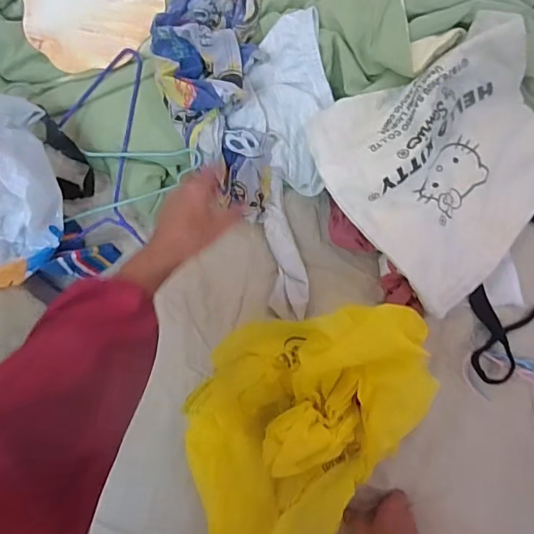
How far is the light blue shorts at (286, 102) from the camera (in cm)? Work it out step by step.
Opposite edges: (314, 7), (292, 189)
True size ≈ 25.2 cm
Size in pixels = √((314 − 292)² + (189 − 7)²) = 183 px
Focal length ≈ 460 px
Distance from the camera = focal length × true size ÷ size in pixels = 460 × 25.2 ÷ 183 = 63.3 cm
